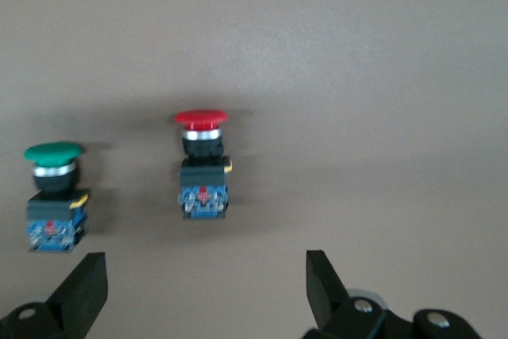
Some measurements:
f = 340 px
If someone blew on the green button @ (55,195) from the side facing away from the middle of the photo, which way would it drift in the image, right or left?
right
Suppose the red button @ (203,171) gets packed so it sits right over the green button @ (55,195). In the photo, does the red button @ (203,171) move right or left?
left
